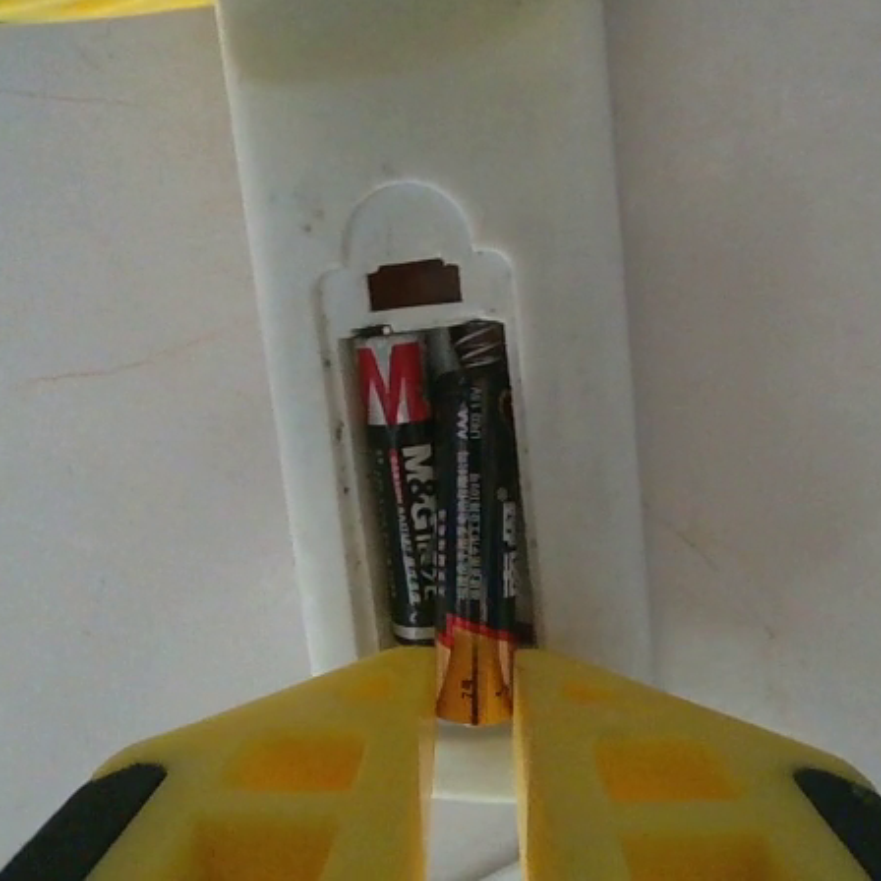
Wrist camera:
Relative to the gripper, how far over to the left or right is the battery at [388, 358]? I need it in centimeters. Spell it out.
Left: one centimetre.
Would the gripper still be short of the battery at [388, 358] after advancing 4 centimetres in the direction it points?
No.
